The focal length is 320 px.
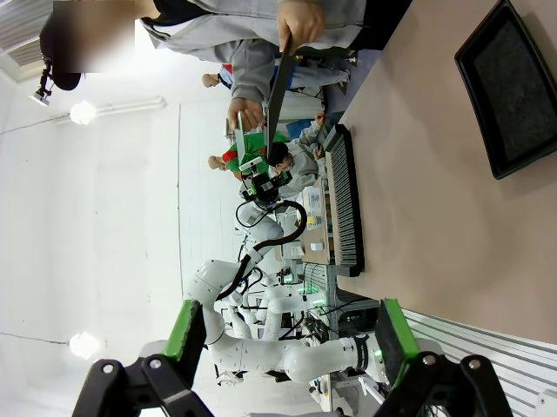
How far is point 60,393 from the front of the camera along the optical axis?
366.8 centimetres

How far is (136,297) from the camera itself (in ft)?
16.476

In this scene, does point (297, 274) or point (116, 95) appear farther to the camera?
point (116, 95)

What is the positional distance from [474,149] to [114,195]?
19.096 ft

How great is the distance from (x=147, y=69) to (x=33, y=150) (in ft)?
9.015

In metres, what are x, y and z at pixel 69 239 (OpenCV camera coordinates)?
(-3.885, 0.442, 4.881)

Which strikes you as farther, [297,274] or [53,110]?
[53,110]

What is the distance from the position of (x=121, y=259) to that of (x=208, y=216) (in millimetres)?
1769

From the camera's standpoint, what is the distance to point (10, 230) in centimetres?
408.4

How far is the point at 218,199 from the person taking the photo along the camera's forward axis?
5471 millimetres

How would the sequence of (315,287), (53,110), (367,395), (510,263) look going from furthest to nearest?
(53,110)
(315,287)
(367,395)
(510,263)

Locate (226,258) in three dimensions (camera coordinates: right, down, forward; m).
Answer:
(-0.922, 0.748, 5.367)

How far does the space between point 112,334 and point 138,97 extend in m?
4.442

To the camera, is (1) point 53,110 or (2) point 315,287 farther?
(1) point 53,110

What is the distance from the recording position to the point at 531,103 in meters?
0.255

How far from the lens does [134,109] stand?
17.805ft

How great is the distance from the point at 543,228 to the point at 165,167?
18.789 feet

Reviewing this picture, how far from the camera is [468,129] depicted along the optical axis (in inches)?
15.70

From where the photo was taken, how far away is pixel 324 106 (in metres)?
4.632

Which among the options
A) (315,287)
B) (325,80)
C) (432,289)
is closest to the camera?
(432,289)

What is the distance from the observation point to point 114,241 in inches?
199.90

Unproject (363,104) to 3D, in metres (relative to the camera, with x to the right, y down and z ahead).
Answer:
(0.234, -0.311, 0.824)

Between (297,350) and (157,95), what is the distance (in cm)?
568.1
